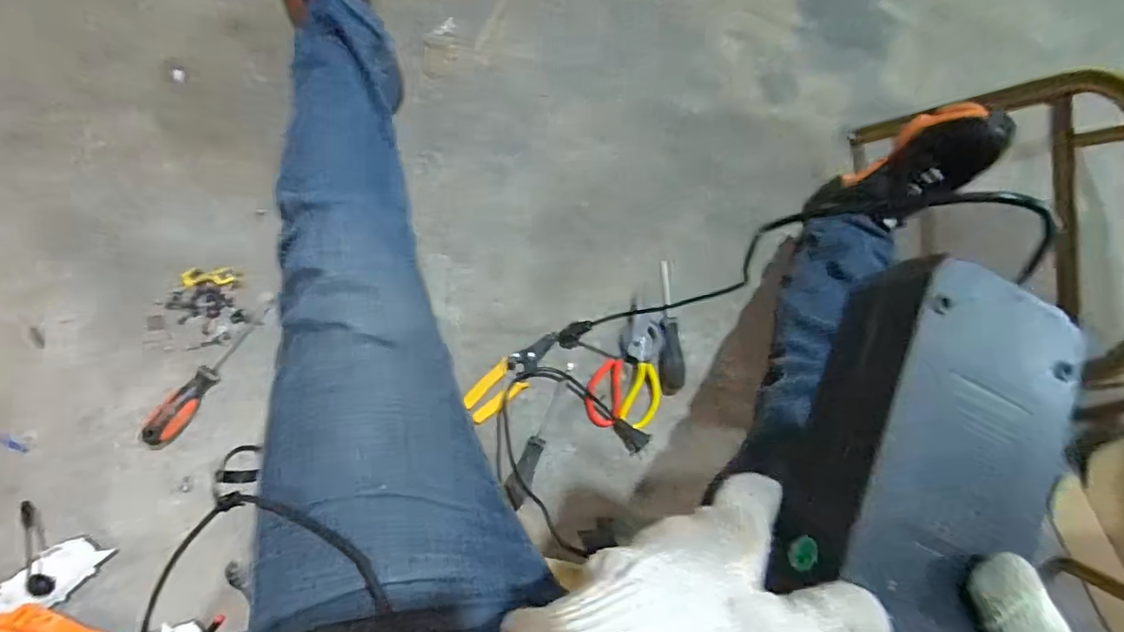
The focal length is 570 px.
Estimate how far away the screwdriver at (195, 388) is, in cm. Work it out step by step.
Edges: (261, 324), (143, 443)
Physical size across the view ≈ 21.3 cm
Size in the image = sqrt((261 - 143)^2 + (443 - 324)^2) = 168 px
Distance from the camera = focal length * physical size / size in the image = 570 * 21.3 / 168 = 72.3 cm
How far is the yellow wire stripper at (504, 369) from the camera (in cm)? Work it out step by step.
Edges: (467, 410), (558, 334)
Physical size across the view ≈ 16.6 cm
Size in the image = sqrt((558 - 467)^2 + (410 - 334)^2) = 119 px
Distance from the camera = focal length * physical size / size in the image = 570 * 16.6 / 119 = 79.5 cm
